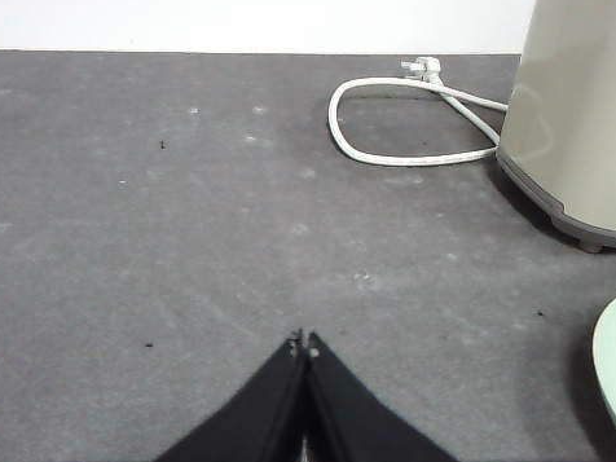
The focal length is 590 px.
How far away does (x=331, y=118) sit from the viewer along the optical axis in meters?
0.548

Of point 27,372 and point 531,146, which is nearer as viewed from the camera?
point 27,372

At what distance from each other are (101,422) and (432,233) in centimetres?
24.5

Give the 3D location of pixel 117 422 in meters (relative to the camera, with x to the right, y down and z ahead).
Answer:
(-0.083, 0.084, 0.257)

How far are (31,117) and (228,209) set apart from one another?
23.6 cm

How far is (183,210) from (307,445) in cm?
31.1

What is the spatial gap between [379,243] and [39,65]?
46.9cm

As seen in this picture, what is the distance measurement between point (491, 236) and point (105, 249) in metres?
0.257

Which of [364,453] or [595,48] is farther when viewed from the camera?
[595,48]

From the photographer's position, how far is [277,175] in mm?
466

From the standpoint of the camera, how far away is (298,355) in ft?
0.382

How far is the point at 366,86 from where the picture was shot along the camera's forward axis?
2.177 ft

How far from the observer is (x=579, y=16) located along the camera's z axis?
362mm

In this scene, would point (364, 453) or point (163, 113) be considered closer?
point (364, 453)

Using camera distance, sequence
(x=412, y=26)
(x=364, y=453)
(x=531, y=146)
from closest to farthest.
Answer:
(x=364, y=453) < (x=531, y=146) < (x=412, y=26)

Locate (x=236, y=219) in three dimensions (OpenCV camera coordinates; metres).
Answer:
(-0.050, -0.008, 0.406)

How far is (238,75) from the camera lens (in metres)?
0.666

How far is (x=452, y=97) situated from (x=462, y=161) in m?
0.159

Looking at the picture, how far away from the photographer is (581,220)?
384 mm

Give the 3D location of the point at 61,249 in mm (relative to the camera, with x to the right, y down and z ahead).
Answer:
(-152, 11, 362)

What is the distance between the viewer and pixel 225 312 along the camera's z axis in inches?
12.71

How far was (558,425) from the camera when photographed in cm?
27.4

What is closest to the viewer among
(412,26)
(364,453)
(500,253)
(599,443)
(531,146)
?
(364,453)
